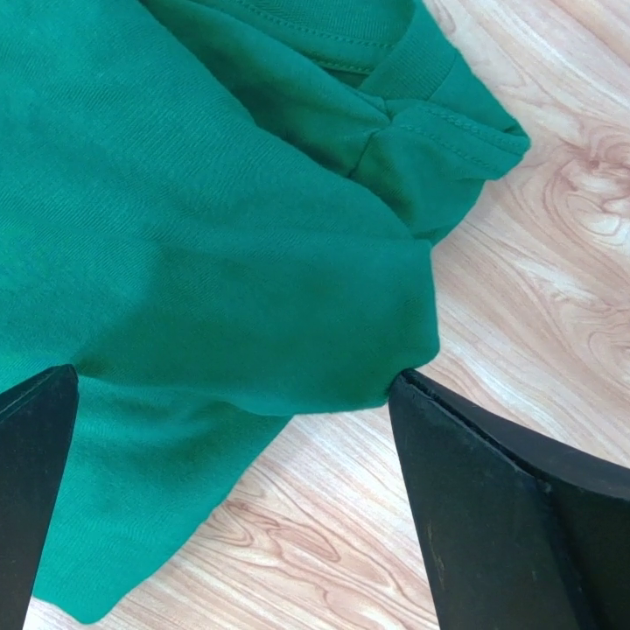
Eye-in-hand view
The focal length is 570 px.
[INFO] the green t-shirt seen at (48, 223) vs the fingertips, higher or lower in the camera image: higher
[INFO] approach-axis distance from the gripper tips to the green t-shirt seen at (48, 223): 4 cm
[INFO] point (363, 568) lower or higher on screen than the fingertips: lower
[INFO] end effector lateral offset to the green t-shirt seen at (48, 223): 5 cm to the left
